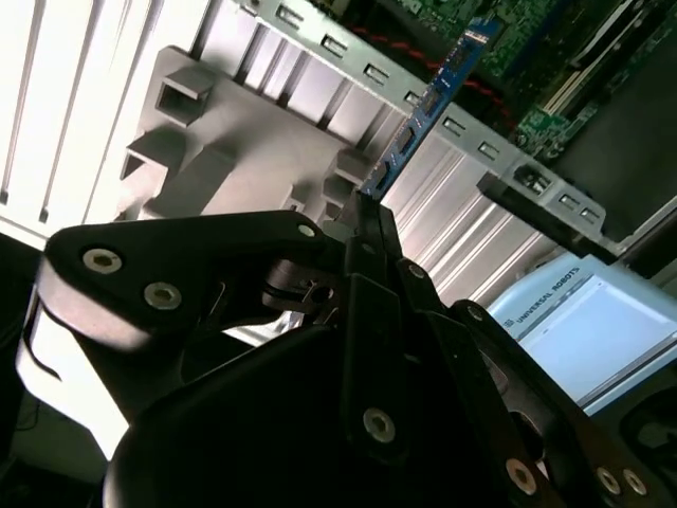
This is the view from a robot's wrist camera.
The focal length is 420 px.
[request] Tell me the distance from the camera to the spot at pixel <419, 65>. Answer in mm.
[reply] 192 millimetres
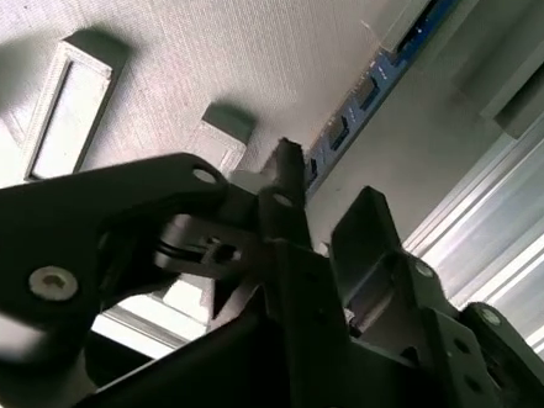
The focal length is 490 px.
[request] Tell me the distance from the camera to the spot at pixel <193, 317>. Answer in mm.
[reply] 225 millimetres
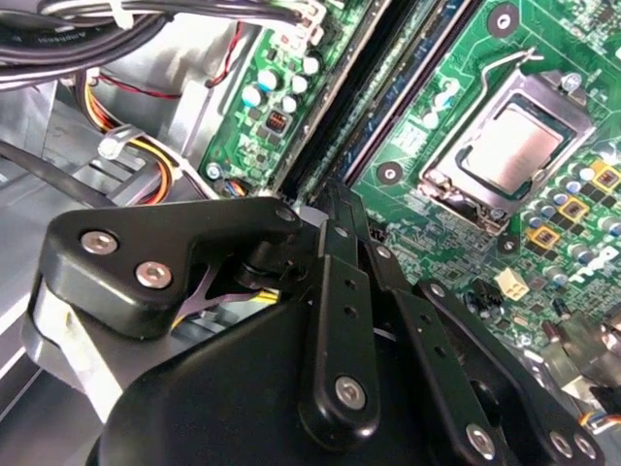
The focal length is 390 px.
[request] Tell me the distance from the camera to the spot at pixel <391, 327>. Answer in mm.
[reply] 99 millimetres
